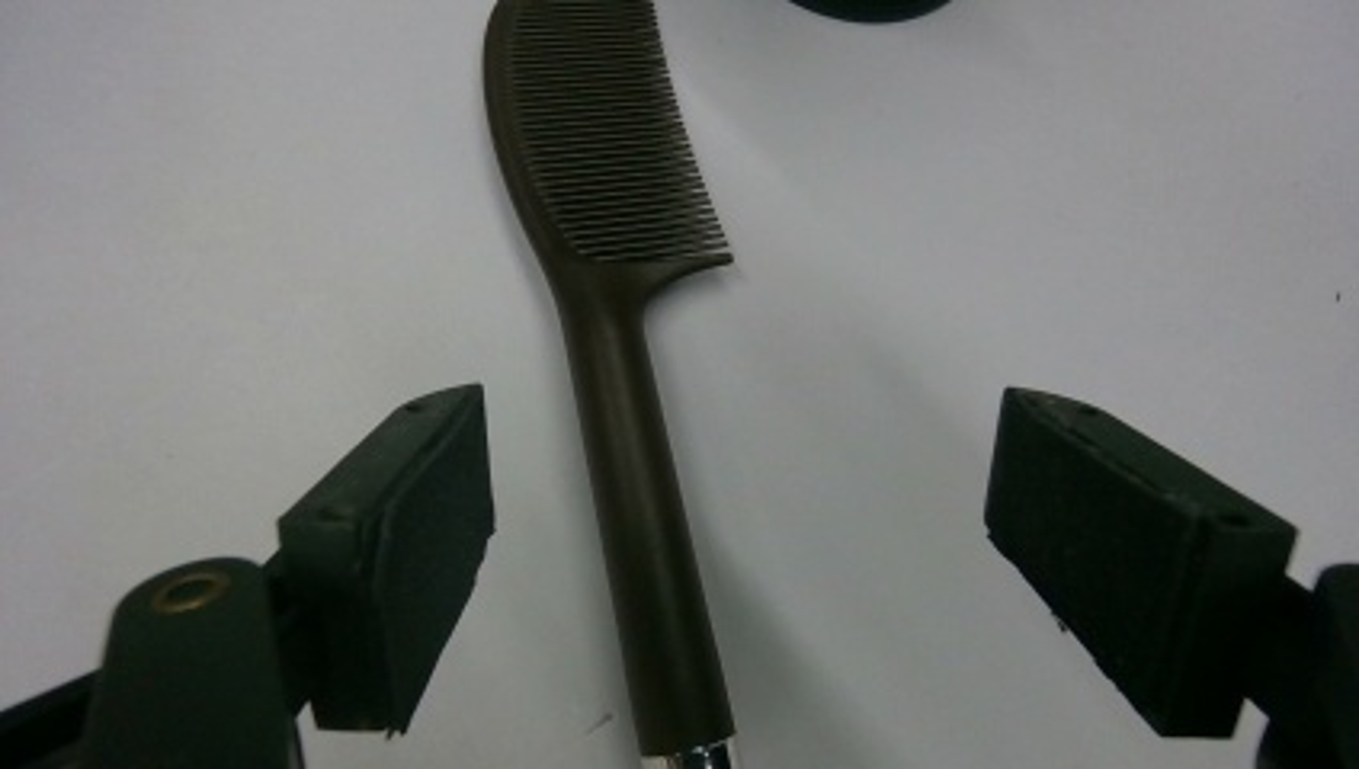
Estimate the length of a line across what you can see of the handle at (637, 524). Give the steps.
Actual size ~ 1.8 cm
Opposite edges: (600, 532), (685, 515)
Size in pixels = sqrt((685 - 600)**2 + (532 - 515)**2) = 87 px
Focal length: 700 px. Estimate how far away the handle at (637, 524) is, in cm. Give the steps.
Depth = focal length * actual size / size in pixels = 700 * 1.8 / 87 = 14.5 cm
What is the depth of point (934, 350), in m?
0.177
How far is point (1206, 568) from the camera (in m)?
0.065
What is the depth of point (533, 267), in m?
0.177
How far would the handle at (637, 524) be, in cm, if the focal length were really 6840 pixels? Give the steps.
Depth = focal length * actual size / size in pixels = 6840 * 1.8 / 87 = 141.5 cm
